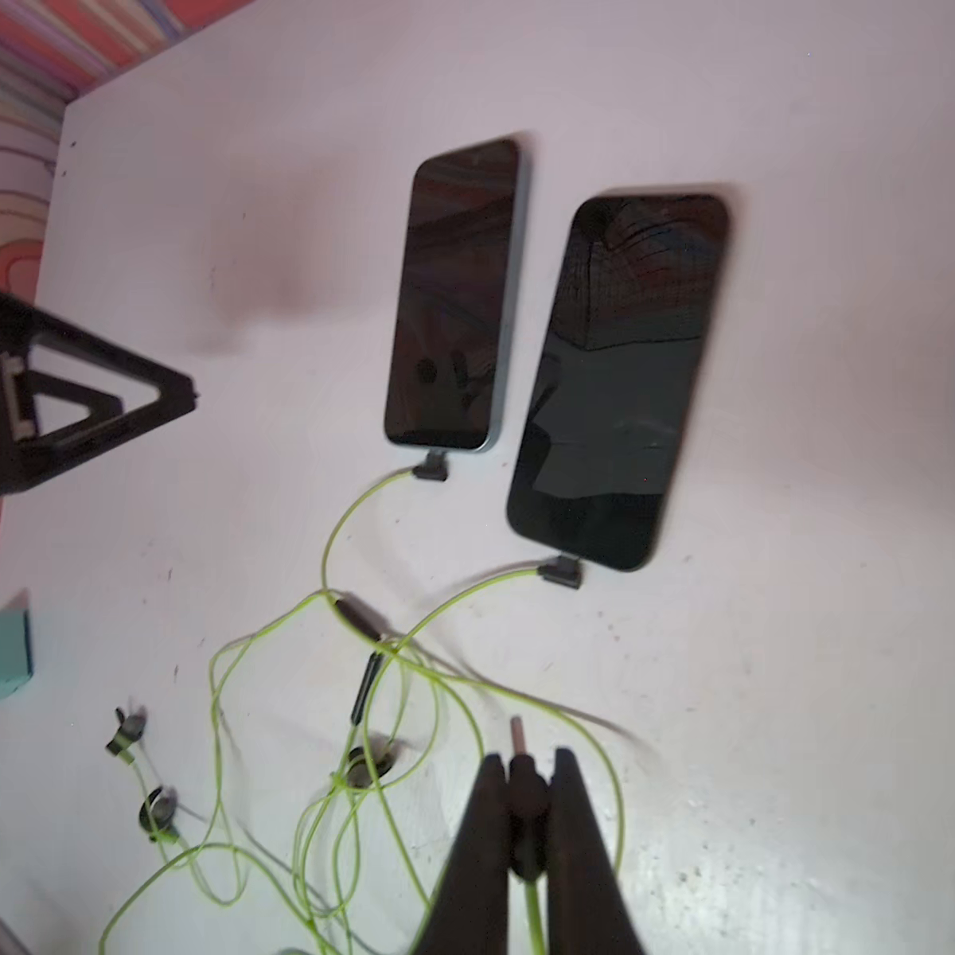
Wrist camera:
> Is the phone at pixel (621, 352)'s width under 4 centimetres? Reply YES or NO.
NO
